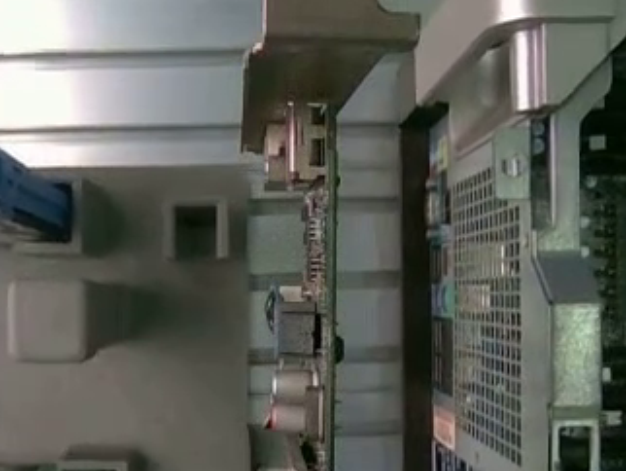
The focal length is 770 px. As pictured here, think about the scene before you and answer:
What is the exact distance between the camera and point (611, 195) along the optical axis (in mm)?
405

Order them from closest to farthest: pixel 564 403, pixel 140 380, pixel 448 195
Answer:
pixel 564 403
pixel 448 195
pixel 140 380

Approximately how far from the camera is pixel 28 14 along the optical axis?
40.7 centimetres

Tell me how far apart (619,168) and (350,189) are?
0.444 ft

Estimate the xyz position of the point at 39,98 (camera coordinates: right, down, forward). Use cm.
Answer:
(-14.5, -7.2, 40.4)

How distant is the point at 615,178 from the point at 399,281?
0.394ft

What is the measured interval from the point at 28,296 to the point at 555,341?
173 millimetres

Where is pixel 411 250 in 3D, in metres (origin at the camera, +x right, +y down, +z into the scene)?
(0.049, 0.008, 0.395)

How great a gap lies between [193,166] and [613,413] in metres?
0.243

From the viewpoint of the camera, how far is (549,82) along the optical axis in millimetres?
255

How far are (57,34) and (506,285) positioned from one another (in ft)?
0.885

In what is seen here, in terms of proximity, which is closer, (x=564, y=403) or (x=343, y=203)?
(x=564, y=403)

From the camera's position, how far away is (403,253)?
395 mm

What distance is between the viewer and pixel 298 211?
16.13 inches

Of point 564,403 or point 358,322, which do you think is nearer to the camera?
point 564,403

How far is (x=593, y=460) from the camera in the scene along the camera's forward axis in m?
0.243

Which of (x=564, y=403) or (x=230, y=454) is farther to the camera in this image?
(x=230, y=454)

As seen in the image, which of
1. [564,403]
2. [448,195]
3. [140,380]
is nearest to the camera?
[564,403]

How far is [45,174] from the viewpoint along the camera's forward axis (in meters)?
0.370

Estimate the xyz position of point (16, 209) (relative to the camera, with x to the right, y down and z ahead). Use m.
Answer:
(-0.113, -0.010, 0.287)

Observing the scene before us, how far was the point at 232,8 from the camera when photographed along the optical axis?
414mm

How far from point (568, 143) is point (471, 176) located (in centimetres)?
6.8

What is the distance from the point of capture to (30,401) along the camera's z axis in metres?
0.383
